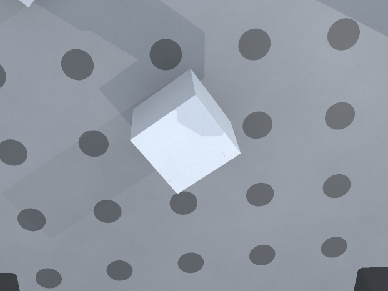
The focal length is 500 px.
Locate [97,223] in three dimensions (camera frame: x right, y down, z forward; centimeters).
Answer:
(-4.1, 3.3, 21.2)

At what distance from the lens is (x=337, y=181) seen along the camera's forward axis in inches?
8.27

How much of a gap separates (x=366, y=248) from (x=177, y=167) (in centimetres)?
10.7

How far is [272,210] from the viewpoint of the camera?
215mm

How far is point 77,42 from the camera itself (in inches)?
6.95

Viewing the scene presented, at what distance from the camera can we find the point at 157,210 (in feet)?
0.69

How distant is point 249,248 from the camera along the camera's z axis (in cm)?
22.3

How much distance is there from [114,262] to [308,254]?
0.09 meters

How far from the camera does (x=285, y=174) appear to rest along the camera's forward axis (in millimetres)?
207

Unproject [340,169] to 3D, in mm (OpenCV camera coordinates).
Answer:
(60, 10, 208)

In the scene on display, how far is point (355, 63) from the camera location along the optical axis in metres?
0.19

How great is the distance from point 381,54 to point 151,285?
0.14m

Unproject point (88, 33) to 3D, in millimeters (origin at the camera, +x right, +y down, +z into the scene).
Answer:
(-37, -39, 176)

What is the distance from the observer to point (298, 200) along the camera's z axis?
0.21 metres

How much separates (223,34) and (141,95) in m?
0.04

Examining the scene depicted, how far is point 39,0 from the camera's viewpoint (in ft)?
0.56

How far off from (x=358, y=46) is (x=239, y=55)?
0.04 m
